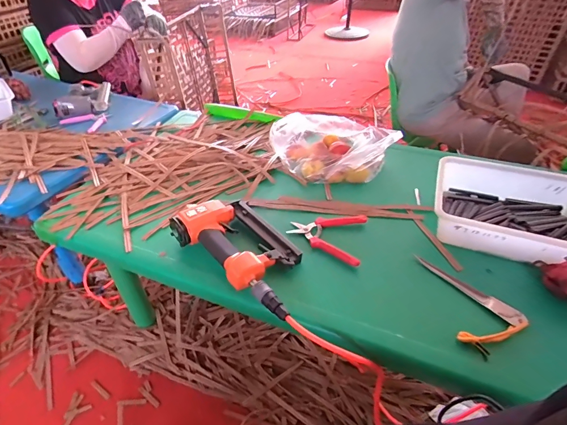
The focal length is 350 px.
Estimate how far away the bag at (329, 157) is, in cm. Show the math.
Edges: (272, 124), (402, 137)
True size across the view ≈ 30.9 cm
Size in pixels = sqrt((402 - 272)^2 + (137 - 124)^2) = 131 px
Depth = focal length * true size / size in pixels = 350 * 30.9 / 131 = 82.6 cm
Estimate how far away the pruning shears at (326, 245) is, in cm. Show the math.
Edges: (291, 222), (365, 222)
True size across the view ≈ 14.6 cm
Size in pixels = 365 - 291 = 74 px
Depth = focal length * true size / size in pixels = 350 * 14.6 / 74 = 69.1 cm
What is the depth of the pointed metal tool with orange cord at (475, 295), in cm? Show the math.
Edges: (414, 255), (521, 331)
True size across the view ≈ 20.5 cm
Size in pixels = sqrt((521 - 414)^2 + (331 - 255)^2) = 131 px
Depth = focal length * true size / size in pixels = 350 * 20.5 / 131 = 54.8 cm
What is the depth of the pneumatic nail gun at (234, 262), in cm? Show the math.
Edges: (170, 219), (300, 261)
True size across the view ≈ 25.2 cm
Size in pixels = sqrt((300 - 170)^2 + (261 - 219)^2) = 137 px
Depth = focal length * true size / size in pixels = 350 * 25.2 / 137 = 64.4 cm
